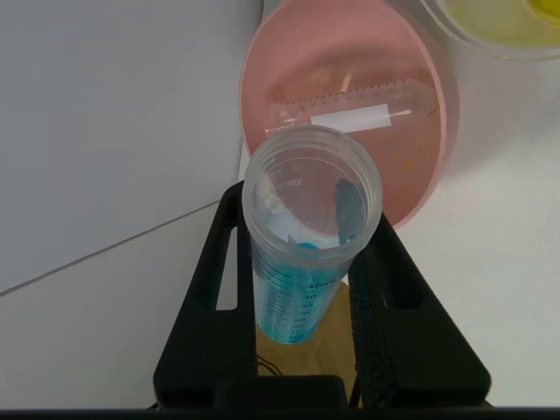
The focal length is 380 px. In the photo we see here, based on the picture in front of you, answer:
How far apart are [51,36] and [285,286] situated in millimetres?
210

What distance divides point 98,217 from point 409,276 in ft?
0.95

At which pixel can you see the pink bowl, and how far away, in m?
[361, 58], 0.257 m

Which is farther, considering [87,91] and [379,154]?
[379,154]

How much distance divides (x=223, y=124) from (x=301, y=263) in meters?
0.29

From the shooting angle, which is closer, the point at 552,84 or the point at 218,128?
the point at 552,84

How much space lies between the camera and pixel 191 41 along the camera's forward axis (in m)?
0.28

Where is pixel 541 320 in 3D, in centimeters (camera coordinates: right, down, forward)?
(17.2, 7.3, 25.3)

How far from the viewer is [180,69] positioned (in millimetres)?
289

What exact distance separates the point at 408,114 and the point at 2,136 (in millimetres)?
250

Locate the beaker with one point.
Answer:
[525, 29]

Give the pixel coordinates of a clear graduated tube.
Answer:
[350,111]

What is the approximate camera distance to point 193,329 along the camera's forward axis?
0.07 m

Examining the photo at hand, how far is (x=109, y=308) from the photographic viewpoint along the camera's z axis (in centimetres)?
38.2

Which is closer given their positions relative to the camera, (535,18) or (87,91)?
(535,18)

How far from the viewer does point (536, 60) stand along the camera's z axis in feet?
0.68

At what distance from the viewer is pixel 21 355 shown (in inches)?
12.86

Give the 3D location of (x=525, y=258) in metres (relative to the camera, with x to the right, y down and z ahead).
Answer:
(0.157, 0.031, 0.246)

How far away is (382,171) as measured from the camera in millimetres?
276

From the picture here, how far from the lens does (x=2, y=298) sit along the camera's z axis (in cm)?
28.3
